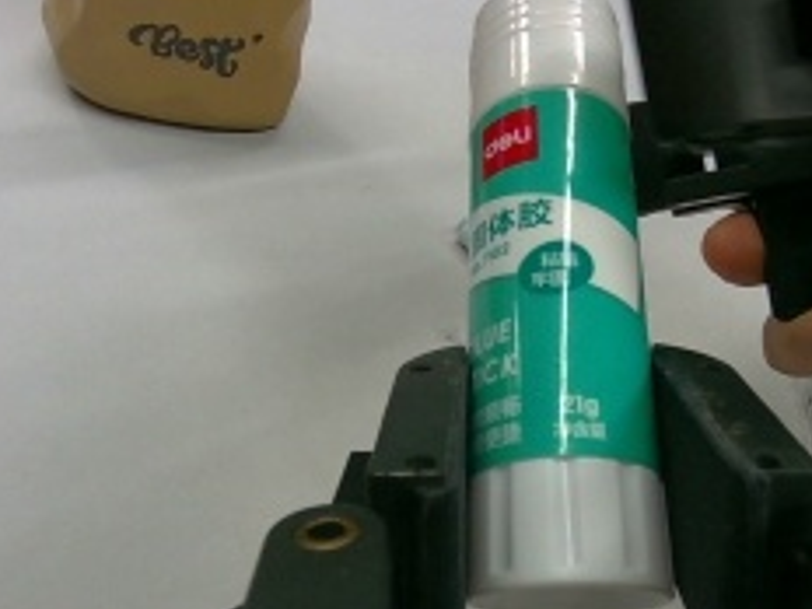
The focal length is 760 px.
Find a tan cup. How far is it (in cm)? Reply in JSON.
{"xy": [187, 22], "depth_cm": 23.3}
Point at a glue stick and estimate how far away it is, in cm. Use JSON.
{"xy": [554, 309], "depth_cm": 8.5}
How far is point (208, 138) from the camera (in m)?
0.27
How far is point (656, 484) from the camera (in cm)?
8.1
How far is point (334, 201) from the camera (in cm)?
26.6
